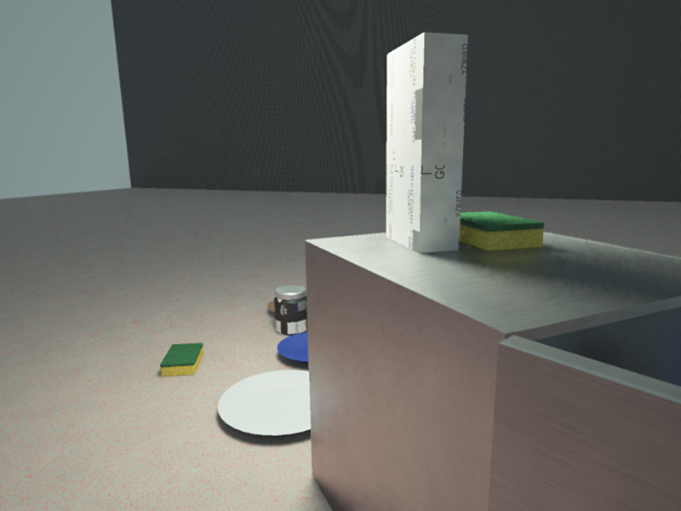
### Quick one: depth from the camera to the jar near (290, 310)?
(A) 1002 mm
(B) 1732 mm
(A) 1002 mm

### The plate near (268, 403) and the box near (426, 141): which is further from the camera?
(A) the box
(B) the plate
(B) the plate

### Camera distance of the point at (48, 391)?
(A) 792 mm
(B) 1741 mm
(A) 792 mm

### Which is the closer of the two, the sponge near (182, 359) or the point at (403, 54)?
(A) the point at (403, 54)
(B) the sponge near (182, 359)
(A) the point at (403, 54)

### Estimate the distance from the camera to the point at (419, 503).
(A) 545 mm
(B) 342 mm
(B) 342 mm

